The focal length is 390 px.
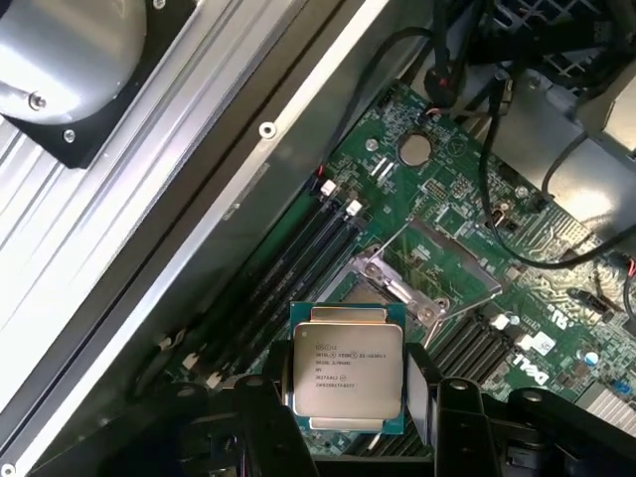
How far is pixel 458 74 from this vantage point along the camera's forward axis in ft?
0.842

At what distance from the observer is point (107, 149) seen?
11.93 inches

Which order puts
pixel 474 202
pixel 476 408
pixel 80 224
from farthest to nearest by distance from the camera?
1. pixel 80 224
2. pixel 474 202
3. pixel 476 408

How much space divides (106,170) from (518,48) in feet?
0.984

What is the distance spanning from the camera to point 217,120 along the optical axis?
0.114 m

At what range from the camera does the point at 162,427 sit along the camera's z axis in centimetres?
8.6

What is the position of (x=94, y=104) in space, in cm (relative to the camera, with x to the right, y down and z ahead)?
(-16.6, -10.3, 28.8)

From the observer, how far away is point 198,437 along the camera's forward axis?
9.4 centimetres

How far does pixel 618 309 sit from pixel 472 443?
0.779 feet

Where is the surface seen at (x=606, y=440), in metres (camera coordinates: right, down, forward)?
(0.059, 0.040, 0.078)

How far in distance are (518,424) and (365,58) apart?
0.150 m

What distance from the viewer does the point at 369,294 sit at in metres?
0.261

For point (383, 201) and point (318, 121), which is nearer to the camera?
point (318, 121)

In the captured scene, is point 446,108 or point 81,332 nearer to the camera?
point 81,332

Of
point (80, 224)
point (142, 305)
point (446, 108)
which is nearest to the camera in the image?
point (142, 305)

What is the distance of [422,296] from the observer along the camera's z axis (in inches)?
9.78

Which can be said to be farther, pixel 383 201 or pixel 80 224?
pixel 80 224

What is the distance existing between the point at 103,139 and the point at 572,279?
1.151 ft

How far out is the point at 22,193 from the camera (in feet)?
1.025

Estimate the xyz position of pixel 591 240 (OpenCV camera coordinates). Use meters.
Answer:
(0.178, -0.001, 0.250)

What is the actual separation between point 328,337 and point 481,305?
15.9cm

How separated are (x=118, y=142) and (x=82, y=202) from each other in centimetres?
5.6

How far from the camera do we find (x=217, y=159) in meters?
0.114
